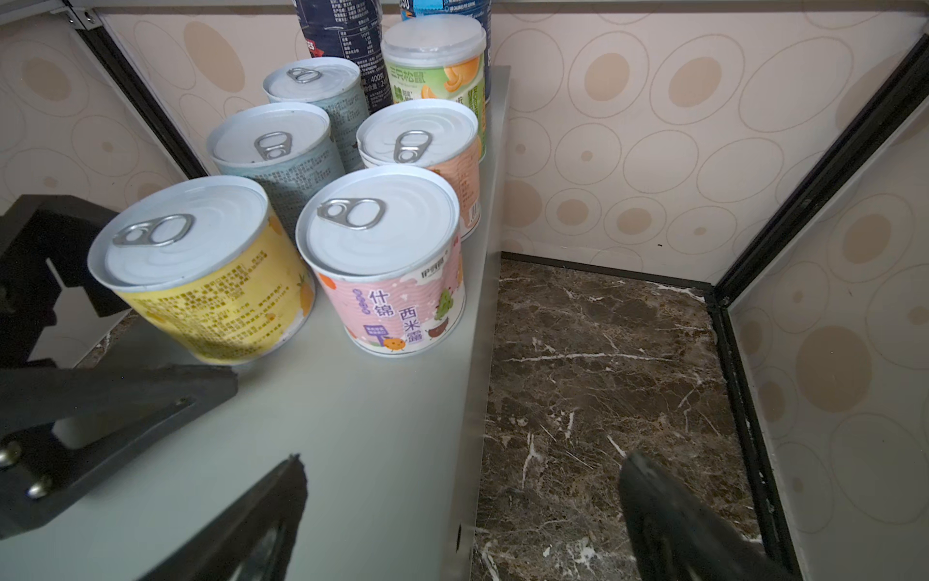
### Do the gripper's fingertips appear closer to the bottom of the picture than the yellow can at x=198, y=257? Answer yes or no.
Yes.

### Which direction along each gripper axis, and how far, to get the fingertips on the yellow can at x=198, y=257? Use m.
Move 0.113 metres left, 0.036 metres up and 0.070 metres forward.

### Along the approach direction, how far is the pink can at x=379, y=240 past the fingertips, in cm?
That'd be 7.4 centimetres.

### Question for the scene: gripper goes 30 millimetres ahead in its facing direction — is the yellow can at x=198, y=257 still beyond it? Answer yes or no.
Yes.

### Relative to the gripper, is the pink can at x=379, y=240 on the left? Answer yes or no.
Yes.

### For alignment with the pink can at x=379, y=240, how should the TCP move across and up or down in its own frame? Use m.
Aligning the claw with the pink can at x=379, y=240 in gripper coordinates takes 0.036 metres left and 0.042 metres up.

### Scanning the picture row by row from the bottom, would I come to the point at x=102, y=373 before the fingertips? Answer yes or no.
No.

